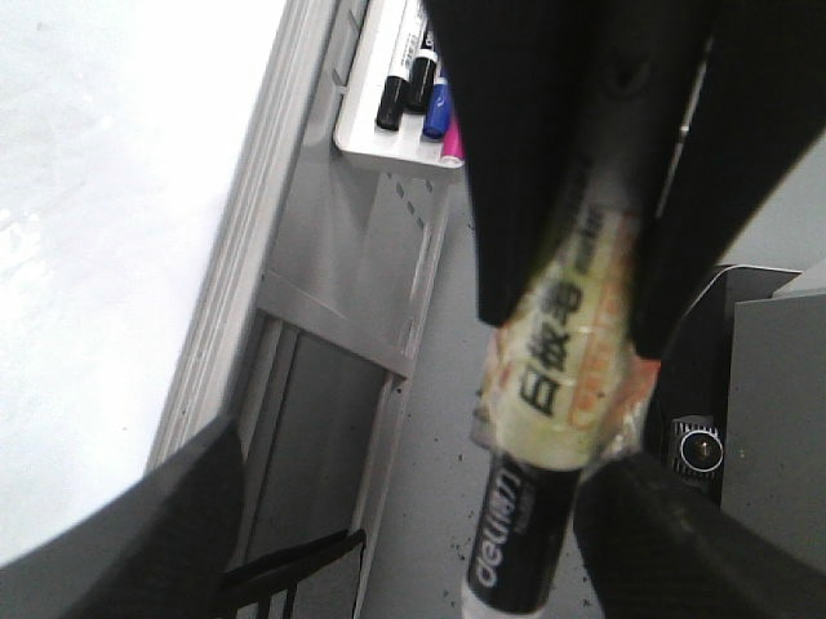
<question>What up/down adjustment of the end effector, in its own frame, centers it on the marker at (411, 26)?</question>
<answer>up by 8.3 cm</answer>
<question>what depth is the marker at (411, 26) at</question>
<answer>approx. 40.8 cm</answer>
